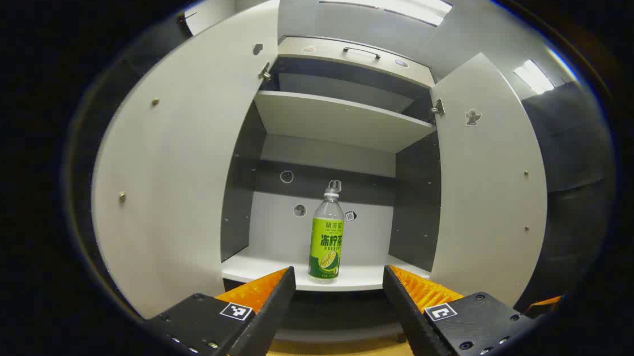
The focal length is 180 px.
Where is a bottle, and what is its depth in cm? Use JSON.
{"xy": [326, 234], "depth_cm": 30.8}
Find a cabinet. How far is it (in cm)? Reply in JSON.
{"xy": [342, 118], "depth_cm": 44.0}
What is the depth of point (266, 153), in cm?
54.8
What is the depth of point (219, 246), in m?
0.232
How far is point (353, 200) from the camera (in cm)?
58.4
